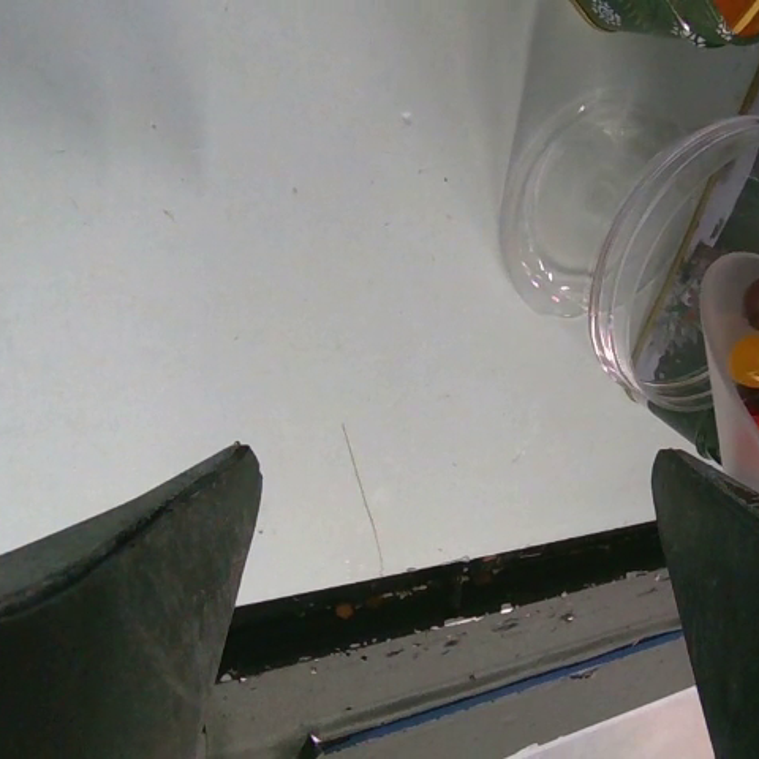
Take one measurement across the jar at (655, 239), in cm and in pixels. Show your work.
True span ≈ 6.7 cm
Edges: (586, 323), (757, 118)
Apparent span = √((757 - 586)² + (323 - 118)²) = 267 px
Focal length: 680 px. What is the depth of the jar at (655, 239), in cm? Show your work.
Depth = focal length × true span / apparent span = 680 × 6.7 / 267 = 17.1 cm
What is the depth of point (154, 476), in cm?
20.4
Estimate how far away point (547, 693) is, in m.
0.361
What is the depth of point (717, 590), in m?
0.112
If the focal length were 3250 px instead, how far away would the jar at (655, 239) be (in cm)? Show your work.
Depth = focal length × true span / apparent span = 3250 × 6.7 / 267 = 81.6 cm
